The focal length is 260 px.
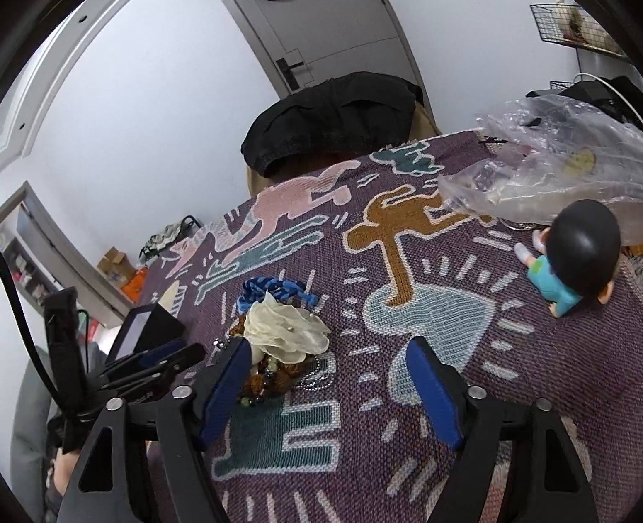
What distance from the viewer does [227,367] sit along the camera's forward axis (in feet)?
0.297

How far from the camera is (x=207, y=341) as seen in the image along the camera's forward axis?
287 millimetres

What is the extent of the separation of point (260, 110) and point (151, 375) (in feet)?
5.389

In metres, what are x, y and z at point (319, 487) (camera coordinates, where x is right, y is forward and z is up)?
(-0.002, 0.125, -0.155)

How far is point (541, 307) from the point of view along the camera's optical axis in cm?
14.3

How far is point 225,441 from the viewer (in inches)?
7.00

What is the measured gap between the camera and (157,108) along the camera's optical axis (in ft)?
4.099

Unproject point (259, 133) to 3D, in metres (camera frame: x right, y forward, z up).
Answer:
(-0.168, 0.616, 0.347)

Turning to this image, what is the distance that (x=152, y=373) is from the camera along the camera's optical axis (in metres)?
0.151

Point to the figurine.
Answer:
(572,262)

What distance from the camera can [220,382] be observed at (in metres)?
0.081

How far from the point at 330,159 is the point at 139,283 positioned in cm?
241.2

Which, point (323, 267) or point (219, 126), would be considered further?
point (219, 126)

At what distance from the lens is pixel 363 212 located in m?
0.329

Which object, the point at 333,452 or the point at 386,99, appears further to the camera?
the point at 386,99

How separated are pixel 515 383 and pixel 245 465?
21.6 centimetres

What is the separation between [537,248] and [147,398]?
1.121 feet

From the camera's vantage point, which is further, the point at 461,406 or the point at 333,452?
the point at 333,452
